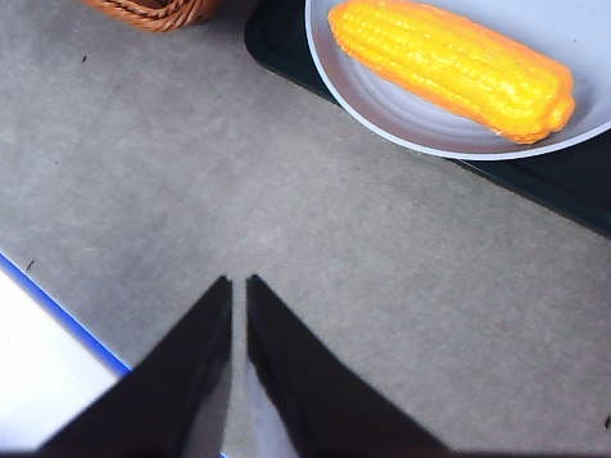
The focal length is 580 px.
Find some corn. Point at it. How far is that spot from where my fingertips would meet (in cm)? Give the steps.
Where the fingertips would meet: at (240, 292), depth ≈ 12.3 cm
Corn: at (458, 64), depth ≈ 28.8 cm
Ahead = object depth − fingertip depth = 28.8 − 12.3 = 16.5 cm
Right of the fingertips ≈ 10.9 cm
Down from the fingertips ≈ -7.4 cm
Distance = √(ahead² + right² + down²) = √(16.5² + 10.9² + (-7.4)²) = 21.1 cm
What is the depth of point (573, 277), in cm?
28.4
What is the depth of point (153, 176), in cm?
39.2
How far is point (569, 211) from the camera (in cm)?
28.8
